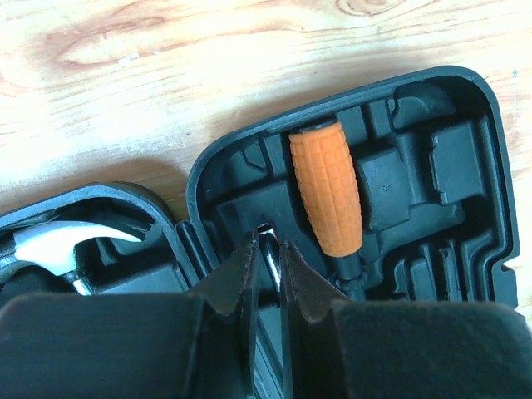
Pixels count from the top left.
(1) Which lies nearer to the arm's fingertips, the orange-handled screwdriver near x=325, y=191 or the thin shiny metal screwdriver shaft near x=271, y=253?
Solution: thin shiny metal screwdriver shaft
